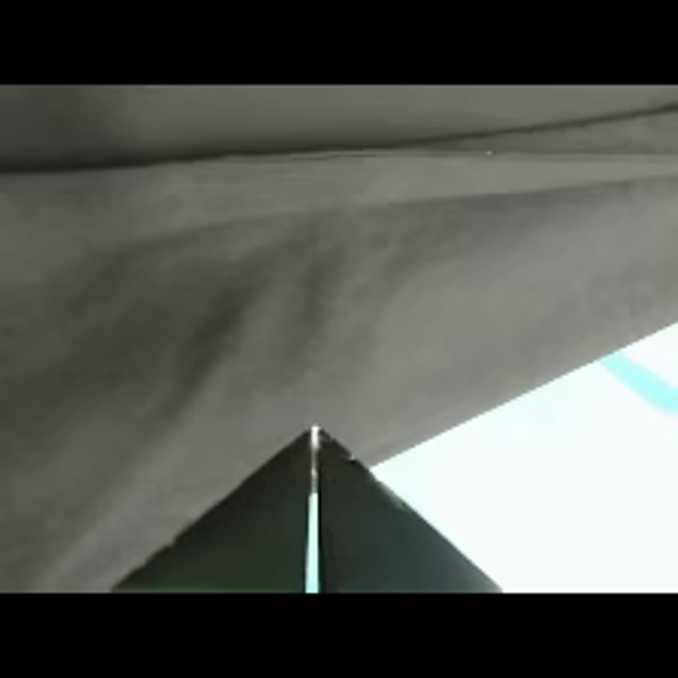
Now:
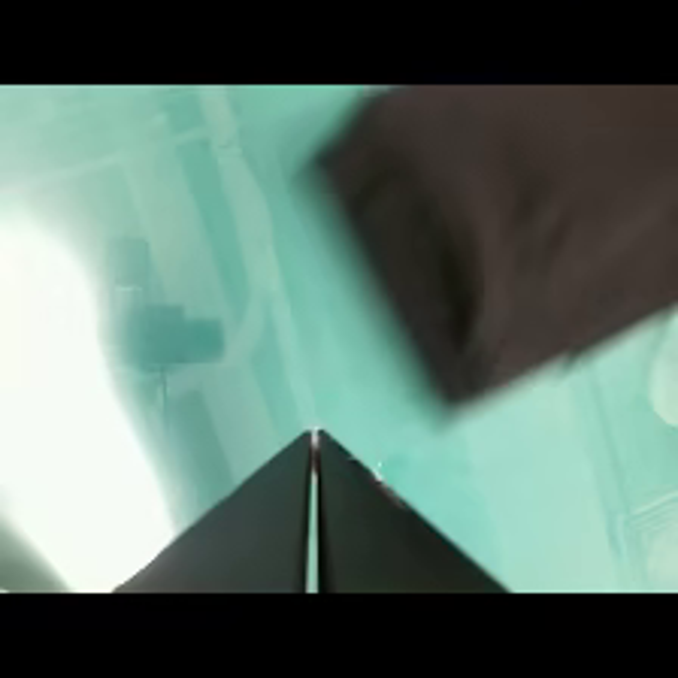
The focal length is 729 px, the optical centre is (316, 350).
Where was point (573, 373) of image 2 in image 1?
[476, 259]
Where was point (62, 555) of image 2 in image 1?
out of view
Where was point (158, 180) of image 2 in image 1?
out of view
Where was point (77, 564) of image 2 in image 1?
out of view
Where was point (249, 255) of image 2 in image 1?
out of view
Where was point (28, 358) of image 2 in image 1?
out of view
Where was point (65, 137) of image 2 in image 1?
out of view
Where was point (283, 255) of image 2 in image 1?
out of view
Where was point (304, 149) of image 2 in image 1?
out of view
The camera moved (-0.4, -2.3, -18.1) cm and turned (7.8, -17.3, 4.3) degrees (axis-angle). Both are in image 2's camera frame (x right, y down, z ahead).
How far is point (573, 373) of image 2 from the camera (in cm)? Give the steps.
Same point in image 1: (476, 259)
Lens distortion: small
Corrected for the turn = (476, 259) rotated by (-7.8, 17.3, -4.3) degrees = (724, 332)
Disparity in x = 724 - 573 = 151 px
Pixels from centre = 724 - 316 = 408 px
Depth = (focal length · move right - pixels from centre · move ahead) / disparity = (729 · (-0.4) - 408 · (-18.1)) / 151 = (-291.6 - (-7384.8)) / 151 = 7093.2 / 151 = 47.0 cm
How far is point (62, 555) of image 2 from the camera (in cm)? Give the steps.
Same point in image 1: out of view, so can't triangulate
Depth ≈ 40.7 cm
